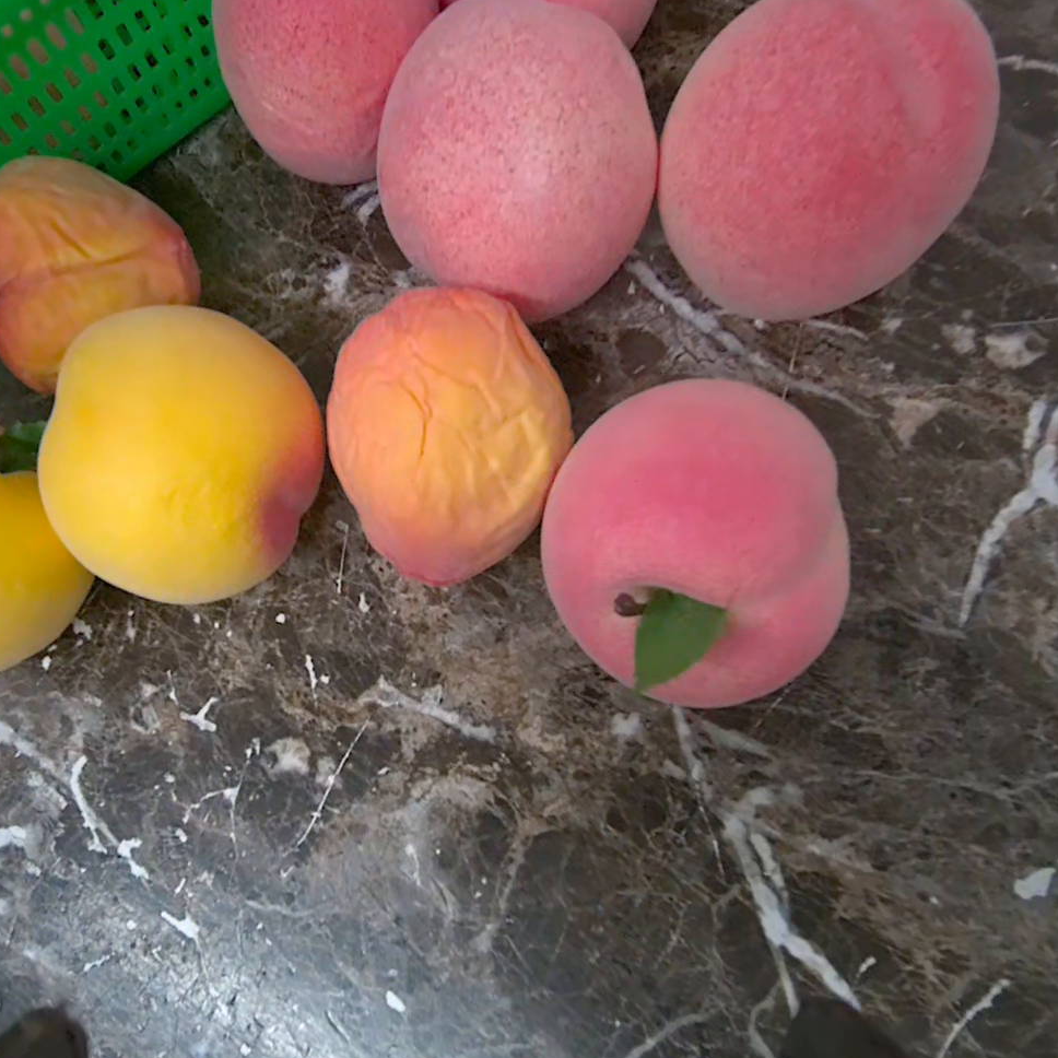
**Question:** width of the yellow peach @ [445, 406]? (Unit: meters) Format: JSON
**Answer:** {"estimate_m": 0.063}

**Question:** Compute the depth of the leaf @ [678, 624] in camera coordinates. (Unit: meters) Format: JSON
**Answer:** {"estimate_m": 0.165}

